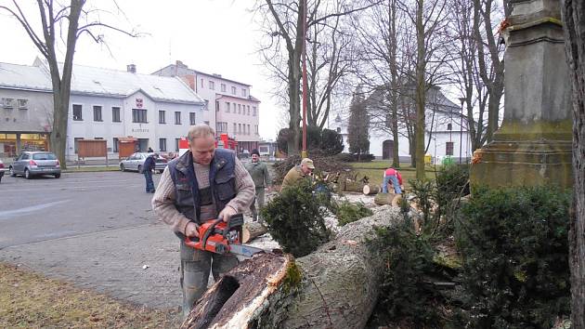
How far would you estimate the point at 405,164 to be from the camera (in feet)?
124

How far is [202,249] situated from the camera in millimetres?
2943

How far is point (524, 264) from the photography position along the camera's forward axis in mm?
2252

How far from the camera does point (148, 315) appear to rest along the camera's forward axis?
3686mm

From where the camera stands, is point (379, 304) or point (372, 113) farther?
point (372, 113)

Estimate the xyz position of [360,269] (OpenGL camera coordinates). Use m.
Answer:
(0.53, -0.81, -3.05)

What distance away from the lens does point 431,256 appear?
311cm

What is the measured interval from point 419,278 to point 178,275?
10.0 feet

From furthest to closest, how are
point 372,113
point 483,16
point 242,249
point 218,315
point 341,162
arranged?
point 372,113
point 341,162
point 483,16
point 242,249
point 218,315

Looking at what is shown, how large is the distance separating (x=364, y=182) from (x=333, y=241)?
35.8ft

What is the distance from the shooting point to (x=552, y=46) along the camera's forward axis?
4.64 m

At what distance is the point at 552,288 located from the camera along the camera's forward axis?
2.26 metres

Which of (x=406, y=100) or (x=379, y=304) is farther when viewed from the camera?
(x=406, y=100)

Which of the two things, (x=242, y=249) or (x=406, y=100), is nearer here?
(x=242, y=249)

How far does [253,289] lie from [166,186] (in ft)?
4.16

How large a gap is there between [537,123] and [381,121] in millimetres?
28369

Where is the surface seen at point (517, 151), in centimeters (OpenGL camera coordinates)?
(261, 15, -459)

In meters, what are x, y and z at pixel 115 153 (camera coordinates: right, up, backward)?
(-17.93, 1.08, -40.09)

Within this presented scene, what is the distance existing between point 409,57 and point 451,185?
12214mm

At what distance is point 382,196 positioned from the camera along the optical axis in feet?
34.6

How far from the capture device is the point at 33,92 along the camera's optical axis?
36.0m

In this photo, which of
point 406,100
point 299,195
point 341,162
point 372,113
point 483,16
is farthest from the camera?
point 372,113

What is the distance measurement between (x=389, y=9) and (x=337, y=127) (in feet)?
138
